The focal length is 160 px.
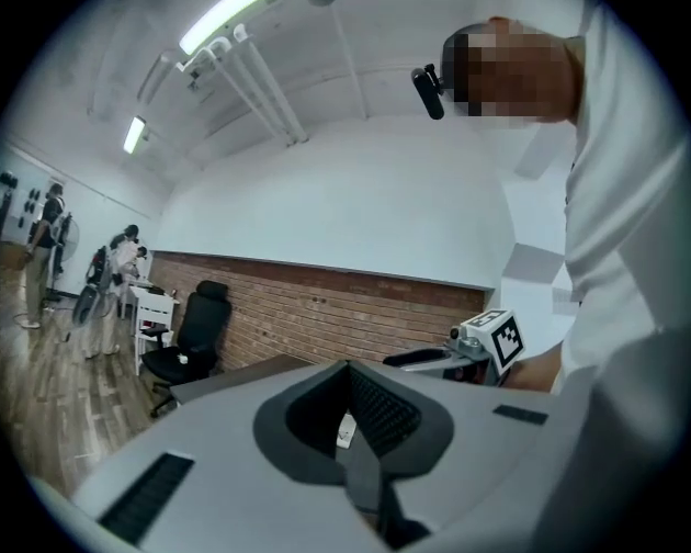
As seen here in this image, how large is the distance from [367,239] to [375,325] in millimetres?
553

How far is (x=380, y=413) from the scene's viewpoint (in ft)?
0.237

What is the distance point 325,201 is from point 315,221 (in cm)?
17.9

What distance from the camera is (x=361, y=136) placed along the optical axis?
127.6 centimetres

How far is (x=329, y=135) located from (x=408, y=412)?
6.640ft

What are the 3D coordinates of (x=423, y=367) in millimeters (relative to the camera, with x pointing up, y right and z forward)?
(-119, 103, 189)

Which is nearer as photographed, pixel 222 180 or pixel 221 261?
pixel 221 261

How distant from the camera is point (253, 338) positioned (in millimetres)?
1251

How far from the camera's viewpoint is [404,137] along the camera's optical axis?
115.5cm

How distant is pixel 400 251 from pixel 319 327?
74.4cm

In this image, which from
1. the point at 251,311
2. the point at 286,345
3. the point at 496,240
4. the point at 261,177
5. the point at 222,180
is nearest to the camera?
the point at 496,240

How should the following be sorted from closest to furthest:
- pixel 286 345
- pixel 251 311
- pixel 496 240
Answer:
pixel 496 240, pixel 286 345, pixel 251 311

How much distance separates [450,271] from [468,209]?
1.524 feet

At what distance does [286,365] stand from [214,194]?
2.337 m

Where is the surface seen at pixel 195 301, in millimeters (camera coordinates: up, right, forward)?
(-244, -1489, 1298)

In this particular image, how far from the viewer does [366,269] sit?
988mm

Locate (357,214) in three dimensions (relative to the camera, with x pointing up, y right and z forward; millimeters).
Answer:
(425, 79, 1089)

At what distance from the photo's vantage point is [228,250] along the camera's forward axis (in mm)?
1373

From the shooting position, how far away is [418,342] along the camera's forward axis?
94.3cm

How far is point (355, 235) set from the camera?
3.463 ft

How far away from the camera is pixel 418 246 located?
93.6 centimetres

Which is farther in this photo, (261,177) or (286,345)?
(261,177)

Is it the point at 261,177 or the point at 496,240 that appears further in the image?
the point at 261,177
